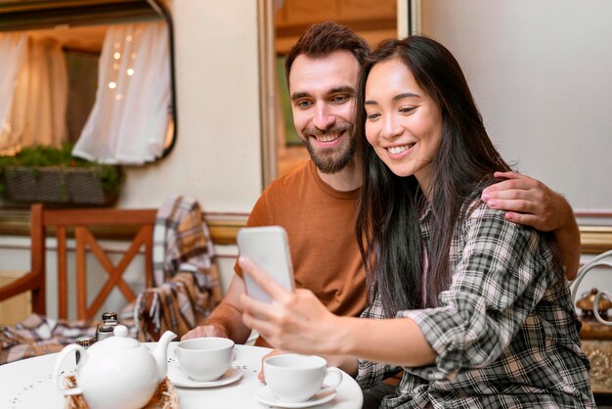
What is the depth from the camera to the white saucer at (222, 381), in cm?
161.9
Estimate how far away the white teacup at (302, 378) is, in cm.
142.3
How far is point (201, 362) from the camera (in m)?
1.572
